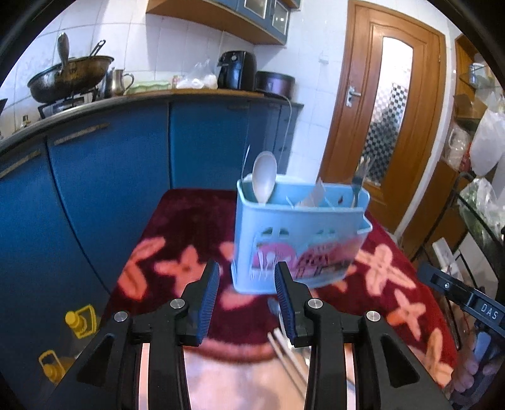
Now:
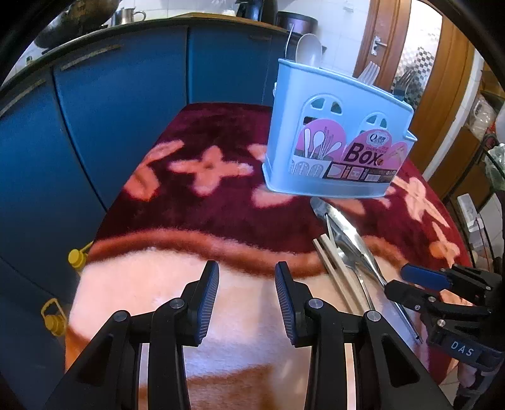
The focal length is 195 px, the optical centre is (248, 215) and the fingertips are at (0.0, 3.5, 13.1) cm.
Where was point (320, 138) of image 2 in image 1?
[272, 256]
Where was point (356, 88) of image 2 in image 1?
[300, 214]
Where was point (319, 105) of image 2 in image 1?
[269, 232]
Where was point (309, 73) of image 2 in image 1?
[258, 211]
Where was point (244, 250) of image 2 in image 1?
[213, 344]
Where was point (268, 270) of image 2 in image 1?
[231, 358]
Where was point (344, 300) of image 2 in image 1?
[292, 380]
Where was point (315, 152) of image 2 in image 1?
[269, 265]
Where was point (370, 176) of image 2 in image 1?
[325, 269]
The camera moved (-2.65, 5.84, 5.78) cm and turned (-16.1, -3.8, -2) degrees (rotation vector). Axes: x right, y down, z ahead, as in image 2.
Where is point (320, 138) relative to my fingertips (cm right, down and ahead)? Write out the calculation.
In image 1: (272, 256)
Lens distortion: too large to triangulate
Depth ≈ 16.4 cm
Right of the camera ≈ 6.8 cm
Down from the camera ≈ -7.3 cm
From the fingertips = (right, down, depth) − fingertips = (6.8, -7.3, 16.4) − (0.0, 3.5, 13.1) = (6.8, -10.8, 3.3) cm
Would the fingertips close on that exact spot? no
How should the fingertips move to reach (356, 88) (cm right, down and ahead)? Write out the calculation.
In image 1: (300, 214)
Lens distortion: too large to triangulate
Depth ≈ 12.2 cm
Right of the camera ≈ 9.3 cm
Down from the camera ≈ -11.0 cm
From the fingertips = (right, down, depth) − fingertips = (9.3, -11.0, 12.2) − (0.0, 3.5, 13.1) = (9.3, -14.5, -0.9) cm
Would the fingertips close on that exact spot? no
